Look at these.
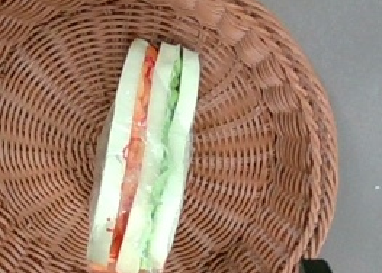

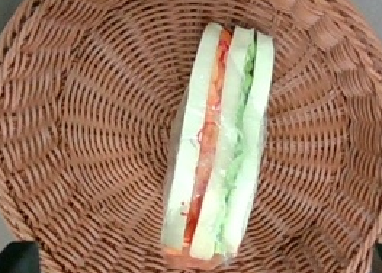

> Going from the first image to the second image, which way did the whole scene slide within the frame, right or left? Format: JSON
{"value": "right"}
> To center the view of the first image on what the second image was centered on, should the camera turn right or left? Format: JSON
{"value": "left"}
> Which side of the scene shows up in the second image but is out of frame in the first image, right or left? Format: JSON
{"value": "left"}
